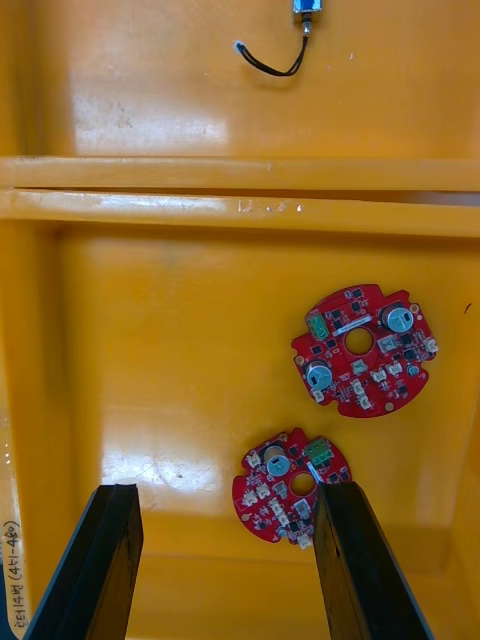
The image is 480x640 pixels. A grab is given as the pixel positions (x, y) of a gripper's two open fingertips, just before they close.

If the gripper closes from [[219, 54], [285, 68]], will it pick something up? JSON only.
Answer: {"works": false, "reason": "slips"}

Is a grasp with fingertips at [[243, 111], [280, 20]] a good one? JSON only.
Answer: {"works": true}

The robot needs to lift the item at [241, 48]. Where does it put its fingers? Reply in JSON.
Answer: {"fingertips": [[254, 90], [272, 43]]}

